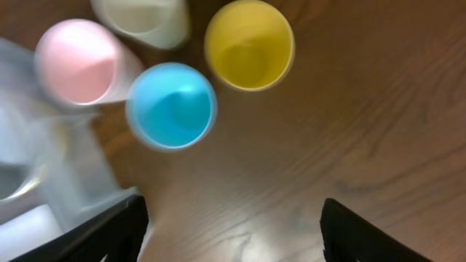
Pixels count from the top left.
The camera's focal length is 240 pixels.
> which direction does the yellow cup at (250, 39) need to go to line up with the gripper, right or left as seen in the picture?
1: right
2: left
2
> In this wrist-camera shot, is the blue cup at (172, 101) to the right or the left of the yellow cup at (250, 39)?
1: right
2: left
2
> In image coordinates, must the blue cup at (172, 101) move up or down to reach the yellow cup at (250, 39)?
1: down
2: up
2
